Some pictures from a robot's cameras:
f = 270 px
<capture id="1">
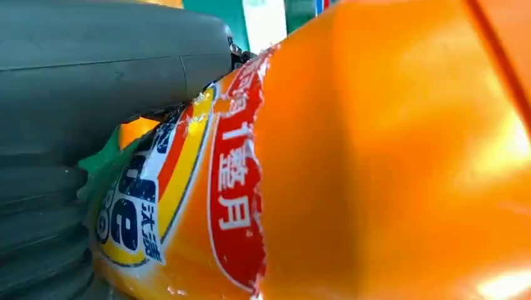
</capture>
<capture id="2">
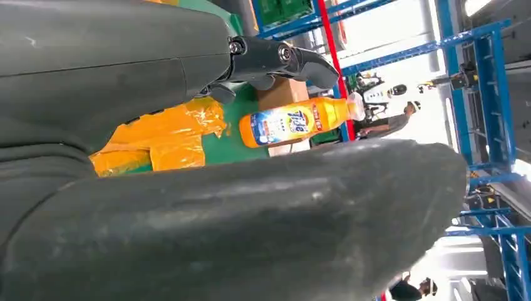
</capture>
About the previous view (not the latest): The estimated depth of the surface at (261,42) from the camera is 877 mm.
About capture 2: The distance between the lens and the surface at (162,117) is 406 mm.
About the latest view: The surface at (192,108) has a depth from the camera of 477 mm.
